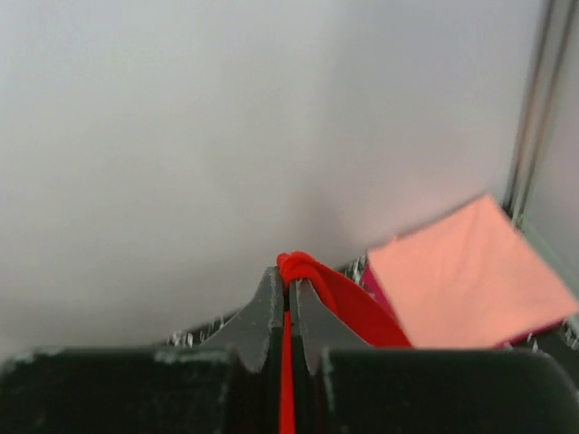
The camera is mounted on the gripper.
Q: Who's closer to the camera, the spot at (x=238, y=1) or the spot at (x=258, y=134)? Reply in plain English.
A: Looks like the spot at (x=238, y=1).
Q: Determine the additional camera distance of the spot at (x=428, y=318) over the spot at (x=515, y=6). I need it in cm. Reply in plain English.
A: Close to 15.8cm.
Q: hey which is further back, the spot at (x=33, y=108) or the spot at (x=504, y=75)
Reply in plain English.
A: The more distant is the spot at (x=504, y=75).
Q: Work out how far the spot at (x=500, y=220) is from the camera's viewpoint. I need it in cm. Reply in plain English.
A: 65.5cm from the camera.
